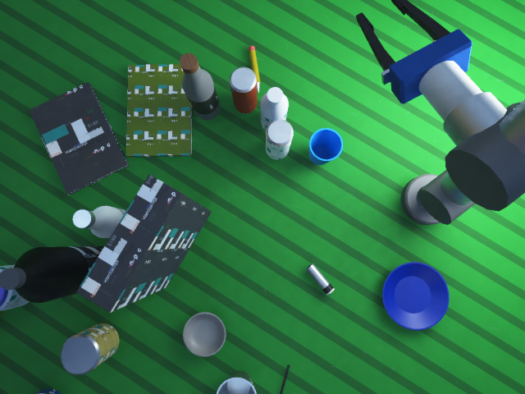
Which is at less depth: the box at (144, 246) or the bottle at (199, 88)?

box

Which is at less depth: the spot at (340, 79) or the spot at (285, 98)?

spot at (285, 98)

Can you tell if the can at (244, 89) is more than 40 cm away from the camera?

yes

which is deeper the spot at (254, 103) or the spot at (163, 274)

spot at (254, 103)

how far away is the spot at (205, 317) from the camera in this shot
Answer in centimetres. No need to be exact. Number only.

84

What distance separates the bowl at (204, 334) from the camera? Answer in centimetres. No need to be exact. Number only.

84

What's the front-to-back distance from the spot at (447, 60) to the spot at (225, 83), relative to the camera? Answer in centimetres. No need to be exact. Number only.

42

